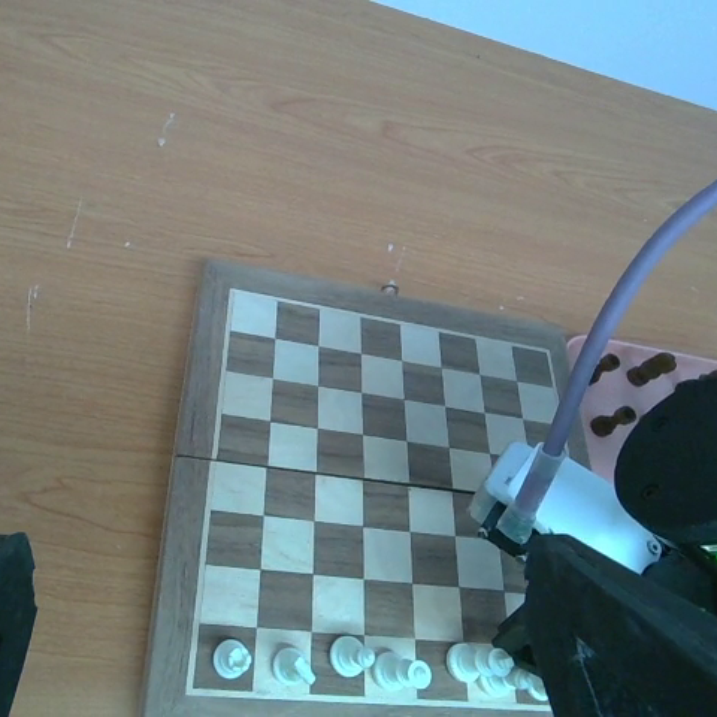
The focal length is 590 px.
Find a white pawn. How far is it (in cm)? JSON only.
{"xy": [350, 657], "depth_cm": 31.0}
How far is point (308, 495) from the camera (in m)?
0.349
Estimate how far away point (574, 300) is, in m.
0.515
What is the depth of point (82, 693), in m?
0.297
